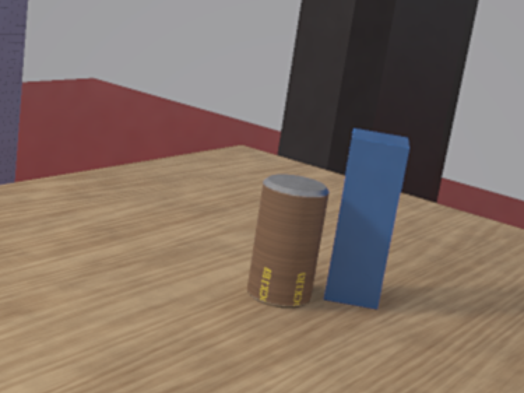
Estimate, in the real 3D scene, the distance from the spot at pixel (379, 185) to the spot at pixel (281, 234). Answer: 111 mm.
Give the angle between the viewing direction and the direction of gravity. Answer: 75°.
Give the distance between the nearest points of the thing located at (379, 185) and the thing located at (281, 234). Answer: 15 mm.
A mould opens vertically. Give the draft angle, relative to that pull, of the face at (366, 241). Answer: 0°.
